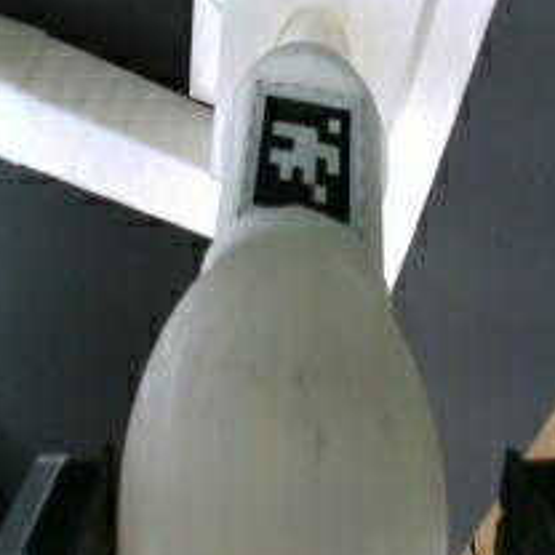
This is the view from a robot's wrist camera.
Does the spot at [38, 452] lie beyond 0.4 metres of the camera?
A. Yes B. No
B.
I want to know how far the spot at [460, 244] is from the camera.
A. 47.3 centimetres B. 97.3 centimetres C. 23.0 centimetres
C.
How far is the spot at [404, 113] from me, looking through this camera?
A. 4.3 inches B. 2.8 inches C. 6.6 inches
C.
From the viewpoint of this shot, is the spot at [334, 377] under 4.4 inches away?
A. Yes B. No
A.
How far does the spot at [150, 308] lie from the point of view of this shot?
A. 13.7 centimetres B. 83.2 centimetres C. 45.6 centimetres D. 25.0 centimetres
D.
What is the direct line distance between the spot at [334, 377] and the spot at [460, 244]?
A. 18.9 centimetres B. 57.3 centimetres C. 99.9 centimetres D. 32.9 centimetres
A.
